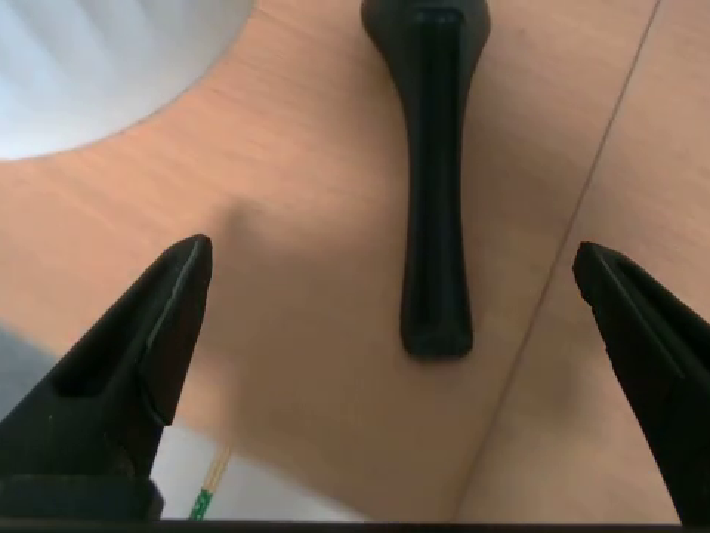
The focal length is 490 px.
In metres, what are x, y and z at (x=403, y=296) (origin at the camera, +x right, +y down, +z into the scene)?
(0.015, 0.009, 0.151)

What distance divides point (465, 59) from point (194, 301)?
0.13m

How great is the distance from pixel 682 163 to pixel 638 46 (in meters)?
0.05

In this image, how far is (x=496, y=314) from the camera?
0.15 meters

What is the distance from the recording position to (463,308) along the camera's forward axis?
5.79 inches

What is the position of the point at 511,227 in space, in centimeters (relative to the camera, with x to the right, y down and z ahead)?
(5.2, -1.3, 16.0)

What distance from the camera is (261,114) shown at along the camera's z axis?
166 mm

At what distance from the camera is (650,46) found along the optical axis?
7.08 inches

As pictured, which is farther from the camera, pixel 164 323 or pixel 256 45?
pixel 256 45

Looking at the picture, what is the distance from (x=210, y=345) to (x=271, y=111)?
8.1 centimetres

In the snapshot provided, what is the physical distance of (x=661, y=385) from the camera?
0.291 feet

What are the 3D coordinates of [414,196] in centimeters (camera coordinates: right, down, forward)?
(1.9, -2.3, 15.6)

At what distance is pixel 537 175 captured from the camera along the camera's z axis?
164mm

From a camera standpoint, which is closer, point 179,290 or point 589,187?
point 179,290

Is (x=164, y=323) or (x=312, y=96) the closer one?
(x=164, y=323)

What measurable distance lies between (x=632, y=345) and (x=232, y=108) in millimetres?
140

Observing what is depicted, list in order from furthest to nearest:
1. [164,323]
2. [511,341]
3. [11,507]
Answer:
[511,341] > [164,323] > [11,507]

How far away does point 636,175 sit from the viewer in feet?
0.54

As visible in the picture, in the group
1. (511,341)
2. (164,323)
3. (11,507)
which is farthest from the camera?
(511,341)

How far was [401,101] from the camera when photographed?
0.17m

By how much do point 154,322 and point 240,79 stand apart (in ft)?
0.36

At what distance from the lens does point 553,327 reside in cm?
15.2

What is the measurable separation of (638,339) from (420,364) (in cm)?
6.6
